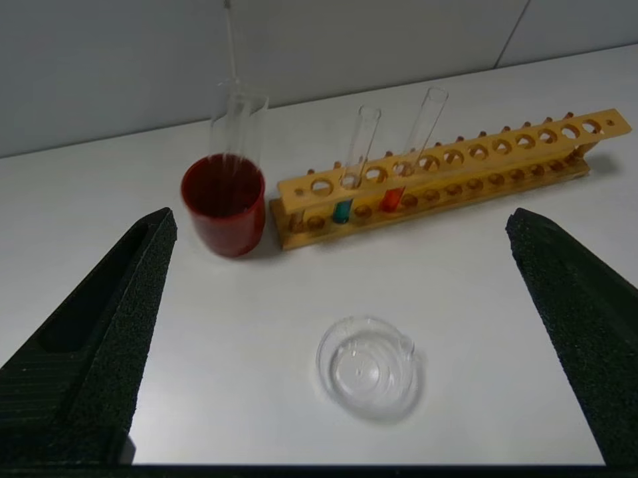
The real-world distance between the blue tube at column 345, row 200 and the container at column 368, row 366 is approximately 168mm.
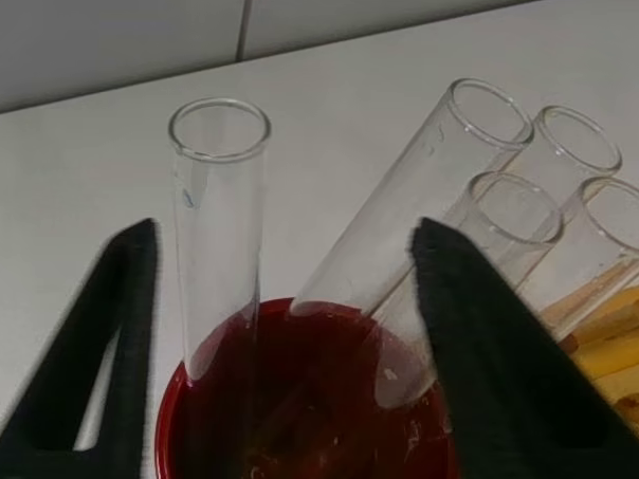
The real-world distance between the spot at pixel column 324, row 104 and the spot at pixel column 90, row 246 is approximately 128mm.
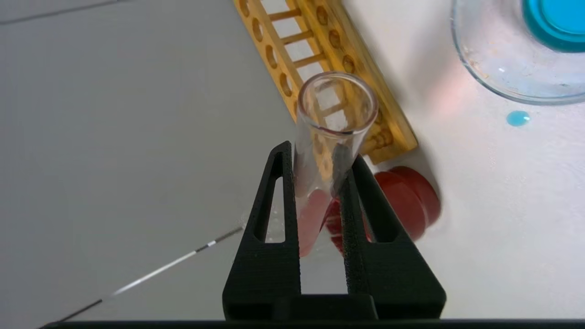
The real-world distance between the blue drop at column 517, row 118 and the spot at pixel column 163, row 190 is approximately 399mm.
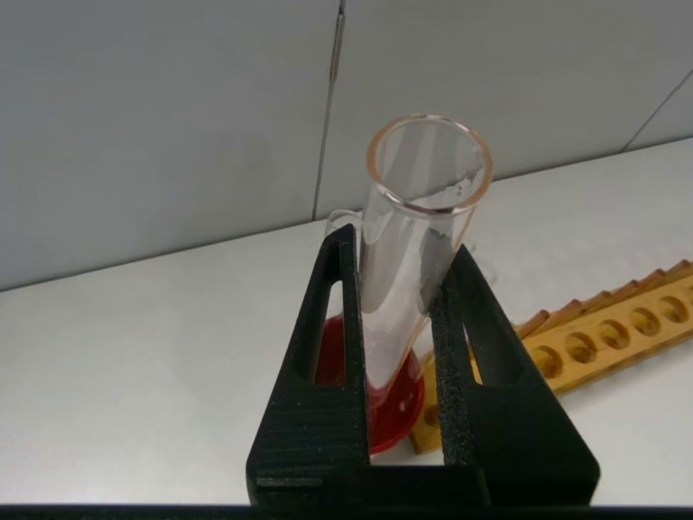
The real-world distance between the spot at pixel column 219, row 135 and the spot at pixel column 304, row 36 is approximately 87mm.
